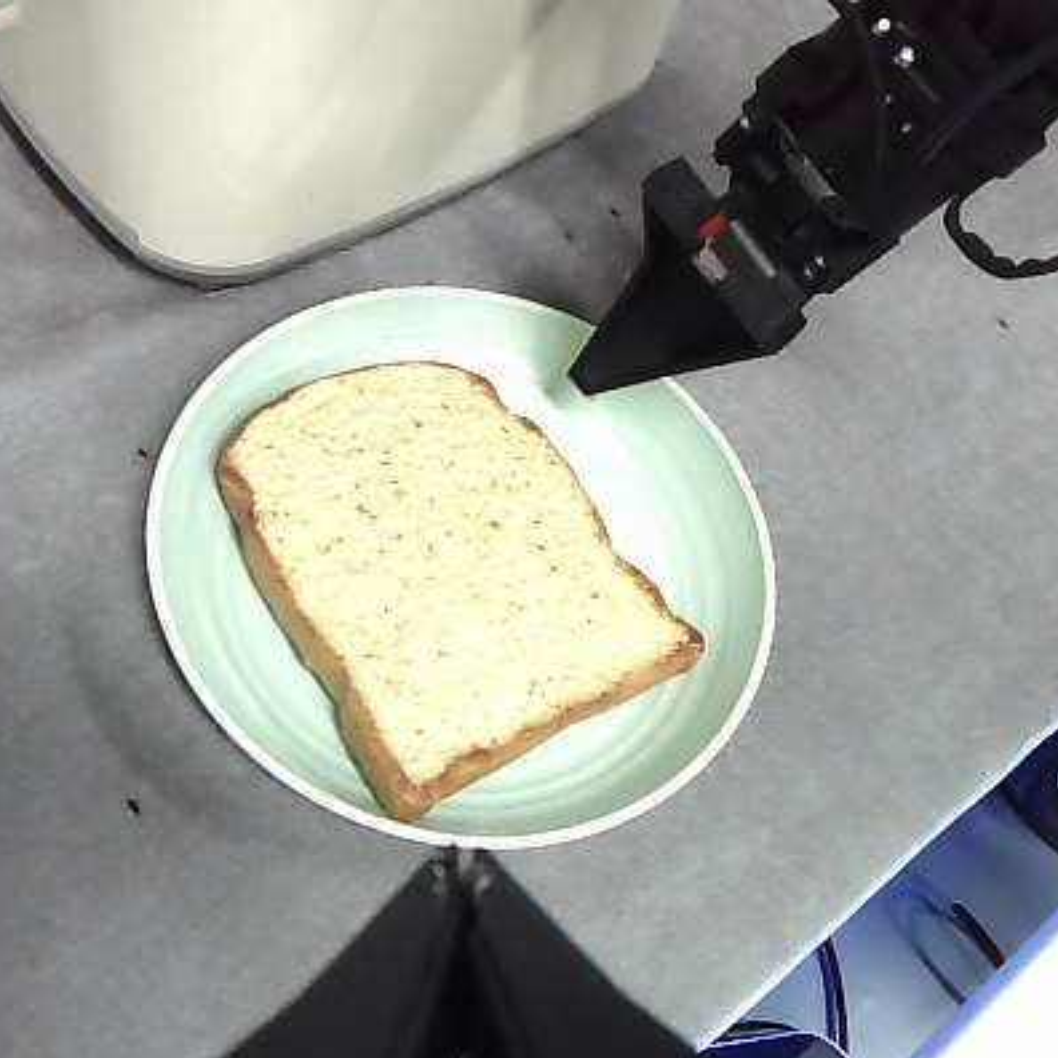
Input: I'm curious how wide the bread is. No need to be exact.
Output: 11 centimetres.
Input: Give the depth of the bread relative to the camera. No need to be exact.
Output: 38 centimetres.
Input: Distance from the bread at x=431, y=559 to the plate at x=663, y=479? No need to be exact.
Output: 9 centimetres.
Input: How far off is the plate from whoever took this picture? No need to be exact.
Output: 42 centimetres.
